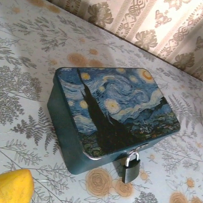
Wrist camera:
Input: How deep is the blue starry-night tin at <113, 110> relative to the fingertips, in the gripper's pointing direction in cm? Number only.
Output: 14.8
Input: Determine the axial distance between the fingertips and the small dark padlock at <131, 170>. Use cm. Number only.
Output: 13.0
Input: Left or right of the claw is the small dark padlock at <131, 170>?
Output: right
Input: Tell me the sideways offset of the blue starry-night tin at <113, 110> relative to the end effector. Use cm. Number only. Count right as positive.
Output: -1.0
